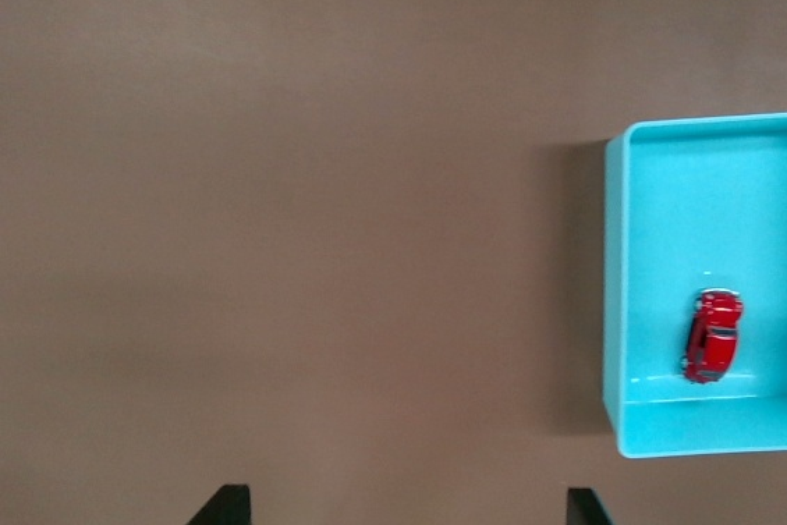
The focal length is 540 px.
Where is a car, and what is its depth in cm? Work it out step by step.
Position in the image: (713, 336)
Edges: (702, 382), (724, 290)
Span in pixels = √((724 − 702)² + (382 − 290)²) = 95 px
Physical span ≈ 10.5 cm
Depth = focal length × physical span ÷ span in pixels = 540 × 10.5 ÷ 95 = 59.7 cm
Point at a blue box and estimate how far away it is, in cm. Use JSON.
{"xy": [759, 205], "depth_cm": 56.7}
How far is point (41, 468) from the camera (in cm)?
67.3
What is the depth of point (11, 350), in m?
0.631
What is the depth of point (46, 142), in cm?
56.7
